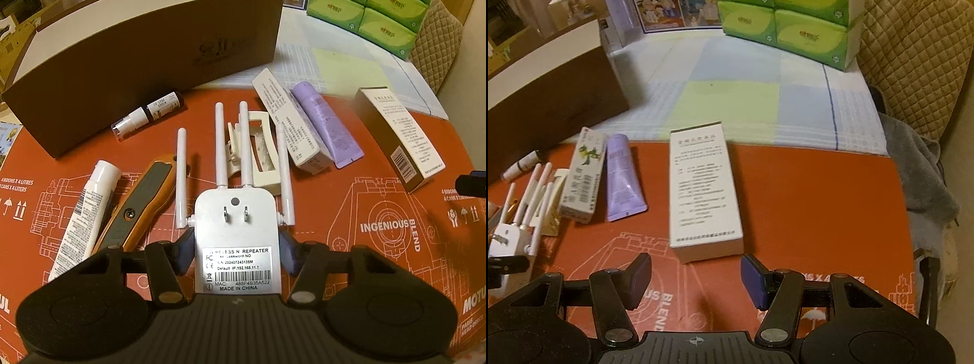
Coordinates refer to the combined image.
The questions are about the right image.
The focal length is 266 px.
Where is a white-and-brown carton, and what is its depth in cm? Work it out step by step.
Pixel: (704, 195)
Edges: (669, 198), (735, 187)
Apparent size = √((735 − 669)² + (198 − 187)²) = 67 px
Physical size ≈ 6.0 cm
Distance from the camera = focal length × physical size / apparent size = 266 × 6.0 / 67 = 23.8 cm
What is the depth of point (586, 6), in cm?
43.6
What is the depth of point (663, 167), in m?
0.311
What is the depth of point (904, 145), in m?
0.420
